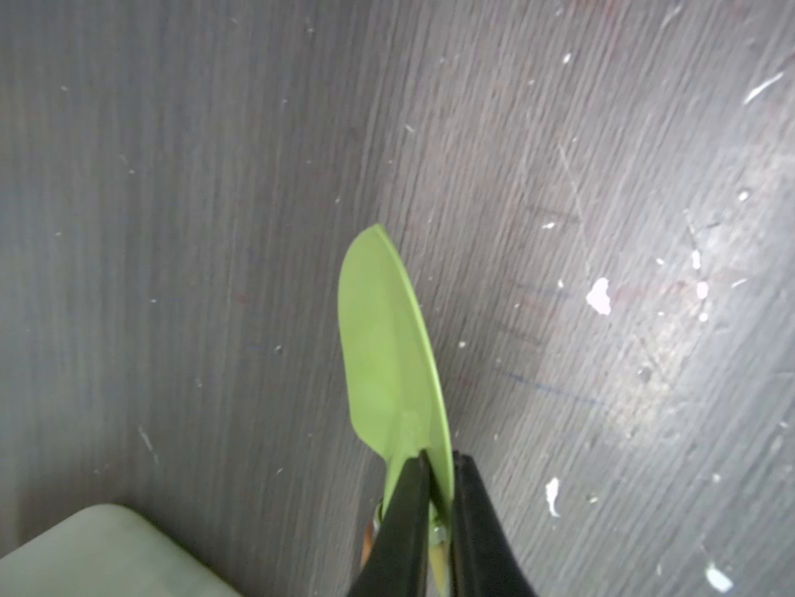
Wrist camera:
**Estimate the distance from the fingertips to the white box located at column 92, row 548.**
21.6 cm

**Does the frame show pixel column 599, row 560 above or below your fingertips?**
below

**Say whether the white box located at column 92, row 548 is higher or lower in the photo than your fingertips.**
lower

